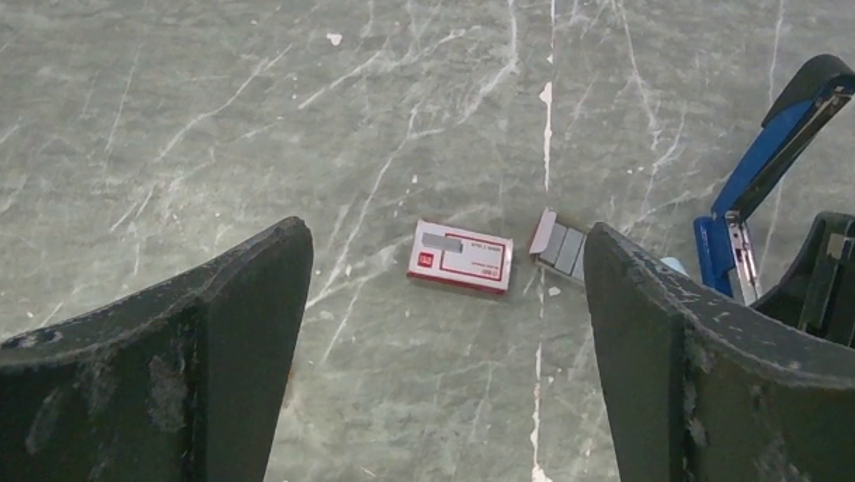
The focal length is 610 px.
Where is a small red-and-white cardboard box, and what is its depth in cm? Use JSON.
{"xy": [456, 256], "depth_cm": 41.4}
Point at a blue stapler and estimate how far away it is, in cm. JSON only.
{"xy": [824, 82], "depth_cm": 36.2}
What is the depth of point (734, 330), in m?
0.08
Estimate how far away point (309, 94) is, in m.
0.46
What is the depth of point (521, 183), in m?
0.47
